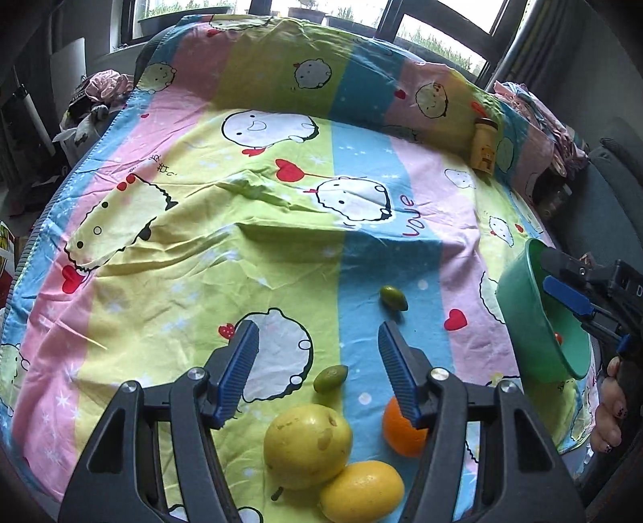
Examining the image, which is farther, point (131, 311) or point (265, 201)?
point (265, 201)

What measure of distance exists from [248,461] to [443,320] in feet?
0.722

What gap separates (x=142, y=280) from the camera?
0.178 meters

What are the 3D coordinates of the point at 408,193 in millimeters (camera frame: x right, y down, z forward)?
(125, -100, 330)

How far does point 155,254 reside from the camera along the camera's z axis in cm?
19.2

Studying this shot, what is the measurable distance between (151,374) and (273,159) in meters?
0.268

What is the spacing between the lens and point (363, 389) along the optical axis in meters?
0.180

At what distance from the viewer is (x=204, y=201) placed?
22.4cm

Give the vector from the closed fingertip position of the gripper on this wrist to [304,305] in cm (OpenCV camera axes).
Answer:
(-1.5, 0.2, 7.7)

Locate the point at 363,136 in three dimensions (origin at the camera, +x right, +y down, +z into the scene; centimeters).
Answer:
(7.5, -23.3, 40.9)

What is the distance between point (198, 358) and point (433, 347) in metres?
0.205

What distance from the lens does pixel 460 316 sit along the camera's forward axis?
0.748 feet

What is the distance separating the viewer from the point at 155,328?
0.531 feet

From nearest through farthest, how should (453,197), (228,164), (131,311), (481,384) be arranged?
(131,311) → (481,384) → (228,164) → (453,197)

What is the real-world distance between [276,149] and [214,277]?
0.669 ft

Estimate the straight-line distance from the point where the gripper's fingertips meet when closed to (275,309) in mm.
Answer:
75

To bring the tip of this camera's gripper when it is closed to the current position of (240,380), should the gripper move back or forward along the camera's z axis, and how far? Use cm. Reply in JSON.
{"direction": "back", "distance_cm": 4.4}

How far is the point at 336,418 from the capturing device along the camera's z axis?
0.127m

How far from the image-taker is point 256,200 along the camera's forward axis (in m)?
0.251

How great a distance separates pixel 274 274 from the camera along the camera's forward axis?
8.20 inches

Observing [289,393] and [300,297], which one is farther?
[300,297]

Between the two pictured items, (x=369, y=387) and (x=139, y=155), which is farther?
(x=139, y=155)

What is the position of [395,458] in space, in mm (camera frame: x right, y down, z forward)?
(59, 157, 146)

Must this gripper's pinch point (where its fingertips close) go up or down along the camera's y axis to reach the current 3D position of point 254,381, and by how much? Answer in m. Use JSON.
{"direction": "down", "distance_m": 0.051}

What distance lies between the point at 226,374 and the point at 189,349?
3.67 inches

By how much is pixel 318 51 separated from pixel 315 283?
0.466 meters

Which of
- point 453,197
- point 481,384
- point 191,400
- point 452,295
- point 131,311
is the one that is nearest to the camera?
point 191,400
